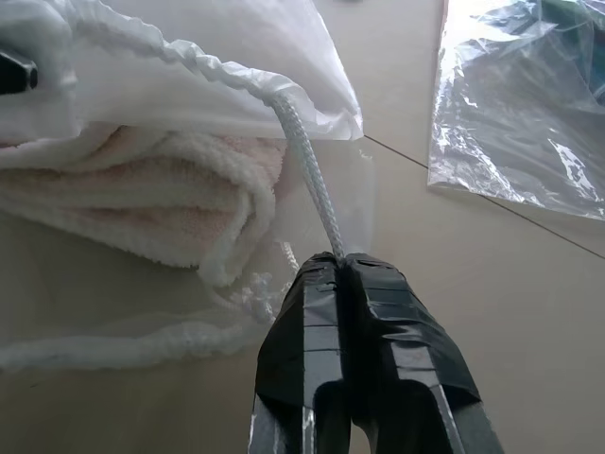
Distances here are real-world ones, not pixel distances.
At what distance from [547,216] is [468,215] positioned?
47 mm

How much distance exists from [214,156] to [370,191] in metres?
0.088

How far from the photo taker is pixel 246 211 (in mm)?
123

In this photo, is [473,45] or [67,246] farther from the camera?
[473,45]

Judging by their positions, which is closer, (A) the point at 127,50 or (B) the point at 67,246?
(A) the point at 127,50

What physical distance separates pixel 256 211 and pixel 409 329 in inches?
2.93

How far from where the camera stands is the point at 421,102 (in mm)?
212

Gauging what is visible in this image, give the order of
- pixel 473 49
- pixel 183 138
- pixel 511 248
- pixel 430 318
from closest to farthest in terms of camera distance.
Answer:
pixel 430 318 < pixel 183 138 < pixel 511 248 < pixel 473 49

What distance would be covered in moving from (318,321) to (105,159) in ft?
0.335

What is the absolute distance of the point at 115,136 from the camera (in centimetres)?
12.1

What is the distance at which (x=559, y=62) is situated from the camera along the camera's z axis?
0.772 feet

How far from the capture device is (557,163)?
199 mm

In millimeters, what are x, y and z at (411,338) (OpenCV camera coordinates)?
(19, 18, 61)

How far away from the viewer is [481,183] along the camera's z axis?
0.188m

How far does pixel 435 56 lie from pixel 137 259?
21.1 cm

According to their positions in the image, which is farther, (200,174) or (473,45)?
(473,45)

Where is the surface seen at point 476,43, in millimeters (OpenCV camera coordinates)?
(116, -119, 239)

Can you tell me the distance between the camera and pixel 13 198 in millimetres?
135

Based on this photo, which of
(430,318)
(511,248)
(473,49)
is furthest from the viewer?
(473,49)

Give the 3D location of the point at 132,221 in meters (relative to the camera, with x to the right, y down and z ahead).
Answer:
(-0.061, -0.002, 0.136)

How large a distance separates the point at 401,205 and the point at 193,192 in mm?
97

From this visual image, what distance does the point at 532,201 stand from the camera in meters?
0.187

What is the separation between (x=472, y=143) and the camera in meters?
0.199
